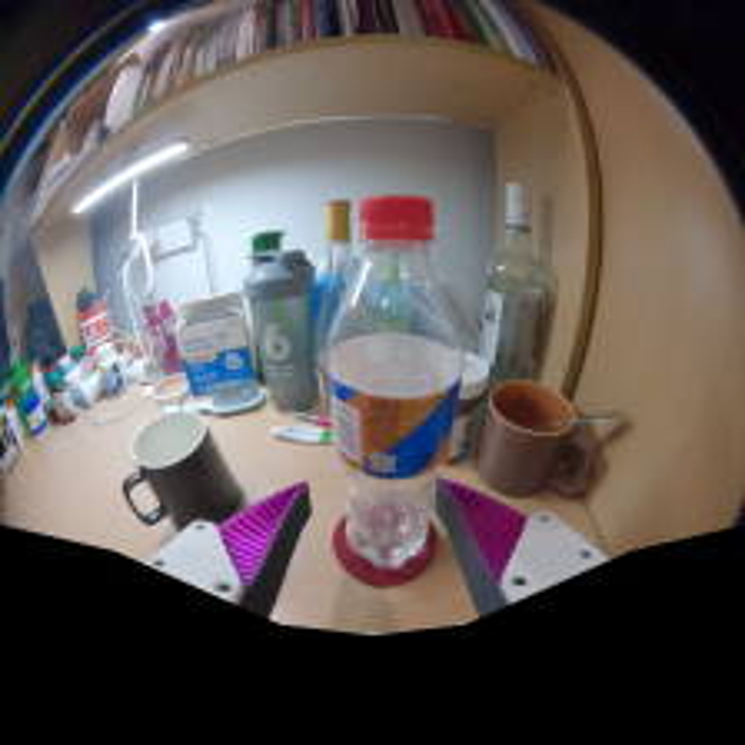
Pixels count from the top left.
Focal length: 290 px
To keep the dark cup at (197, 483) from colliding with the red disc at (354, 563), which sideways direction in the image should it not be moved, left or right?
right
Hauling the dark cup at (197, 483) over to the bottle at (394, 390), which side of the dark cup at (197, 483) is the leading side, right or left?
right
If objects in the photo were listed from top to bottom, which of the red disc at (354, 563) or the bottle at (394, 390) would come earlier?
the bottle
